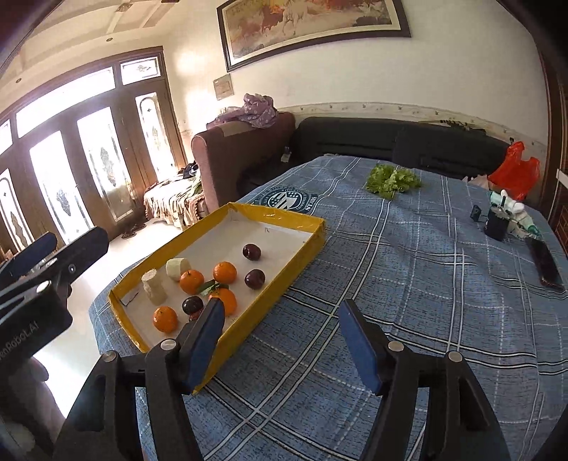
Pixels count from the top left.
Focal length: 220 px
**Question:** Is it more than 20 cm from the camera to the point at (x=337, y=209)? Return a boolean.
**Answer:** true

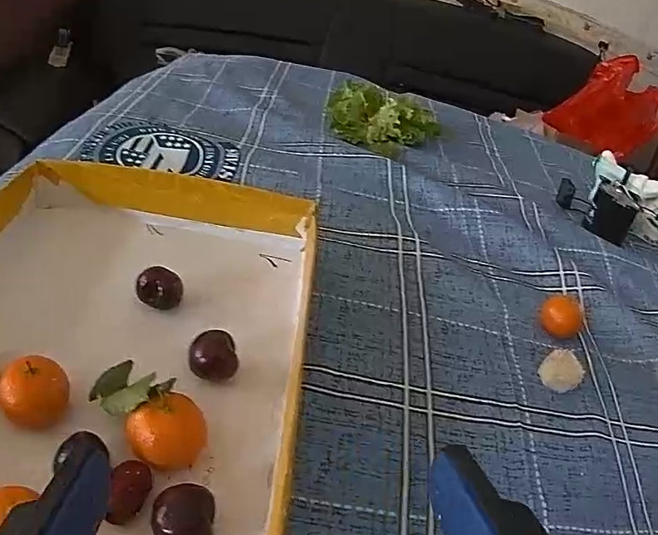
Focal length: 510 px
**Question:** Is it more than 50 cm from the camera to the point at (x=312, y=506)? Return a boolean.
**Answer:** false

